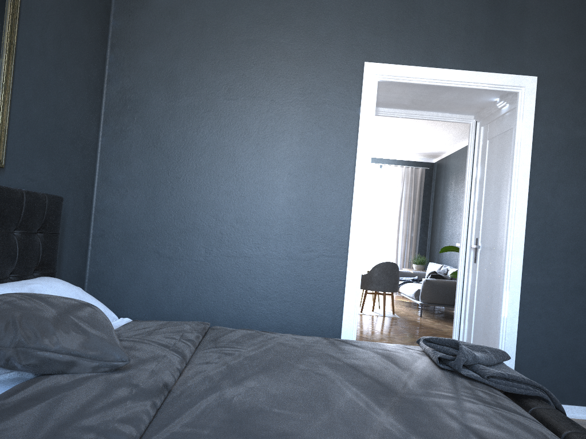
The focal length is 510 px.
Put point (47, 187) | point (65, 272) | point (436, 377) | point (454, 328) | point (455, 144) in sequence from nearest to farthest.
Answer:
point (436, 377), point (47, 187), point (65, 272), point (454, 328), point (455, 144)

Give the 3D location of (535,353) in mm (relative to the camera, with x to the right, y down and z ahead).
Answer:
(1642, 852, 3431)

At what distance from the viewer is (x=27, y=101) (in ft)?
8.35

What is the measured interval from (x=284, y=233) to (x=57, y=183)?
1.44m

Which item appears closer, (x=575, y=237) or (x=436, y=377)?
(x=436, y=377)

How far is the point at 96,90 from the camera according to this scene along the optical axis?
337cm

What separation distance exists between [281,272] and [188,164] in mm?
975

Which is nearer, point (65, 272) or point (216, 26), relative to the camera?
point (65, 272)

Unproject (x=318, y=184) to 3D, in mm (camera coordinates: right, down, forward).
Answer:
(174, -291, 3460)

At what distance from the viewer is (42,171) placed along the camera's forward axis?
9.03 feet

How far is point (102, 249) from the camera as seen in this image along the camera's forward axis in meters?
3.46

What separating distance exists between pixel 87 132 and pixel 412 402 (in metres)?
2.73

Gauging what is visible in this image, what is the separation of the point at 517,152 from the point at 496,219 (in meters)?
0.63

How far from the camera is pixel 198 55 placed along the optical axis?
3.48m

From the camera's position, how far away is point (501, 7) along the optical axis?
11.4 feet

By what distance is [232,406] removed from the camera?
1.27 m

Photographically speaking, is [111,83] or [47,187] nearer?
[47,187]

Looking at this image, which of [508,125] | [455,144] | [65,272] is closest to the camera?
[65,272]

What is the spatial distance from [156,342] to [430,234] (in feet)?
32.0

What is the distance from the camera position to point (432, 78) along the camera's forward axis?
344 centimetres

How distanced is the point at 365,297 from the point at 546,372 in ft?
14.0

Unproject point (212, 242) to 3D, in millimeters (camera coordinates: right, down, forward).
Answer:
(-551, 103, 3455)

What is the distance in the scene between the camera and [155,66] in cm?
348
